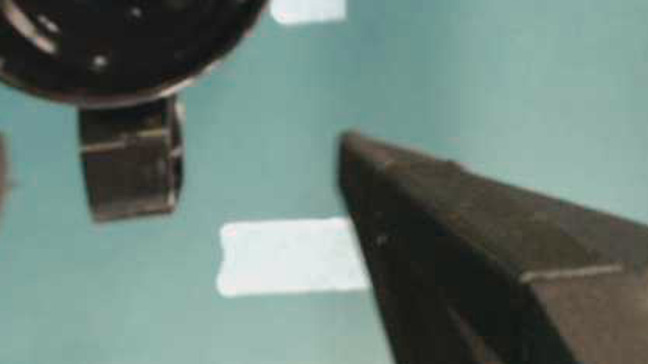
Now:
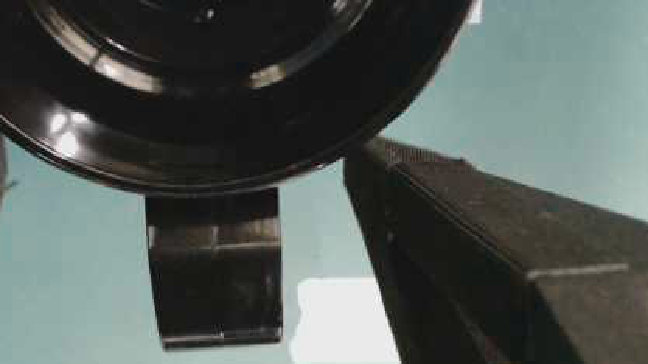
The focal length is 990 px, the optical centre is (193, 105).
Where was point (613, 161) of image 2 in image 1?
[460, 119]
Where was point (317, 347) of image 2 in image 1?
[241, 281]
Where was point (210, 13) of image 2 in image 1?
[140, 12]
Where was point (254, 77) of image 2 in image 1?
[169, 52]
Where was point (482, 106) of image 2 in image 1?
[355, 81]
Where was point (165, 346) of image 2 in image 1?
[96, 217]
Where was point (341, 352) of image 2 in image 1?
[260, 284]
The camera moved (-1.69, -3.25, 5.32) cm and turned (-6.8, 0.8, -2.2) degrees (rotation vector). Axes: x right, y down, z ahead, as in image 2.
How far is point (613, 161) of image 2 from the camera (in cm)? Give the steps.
Same point in image 1: (460, 119)
Lens distortion: small
Corrected for the turn = (460, 119) rotated by (6.8, -0.8, 2.2) degrees = (448, 11)
Shift in x = 448 - 613 = -165 px
Pixels from centre = 448 - 193 = 255 px
Depth = (focal length * move right - pixels from centre * move ahead) / shift = (990 * (-1.69) - 255 * 5.32) / (-165) = (-1673.1 - 1356.6) / (-165) = -3029.7 / (-165) = 18.4 cm
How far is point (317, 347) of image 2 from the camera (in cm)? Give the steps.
Same point in image 1: (241, 281)
Lens distortion: small
Corrected for the turn = (241, 281) rotated by (6.8, -0.8, 2.2) degrees = (222, 163)
Shift in y = 163 - 347 = -184 px
Pixels from centre = 163 - 105 = 58 px
Depth = (focal length * move down - pixels from centre * move ahead) / shift = (990 * (-3.25) - 58 * 5.32) / (-184) = (-3217.5 - 308.56) / (-184) = -3526.06 / (-184) = 19.2 cm
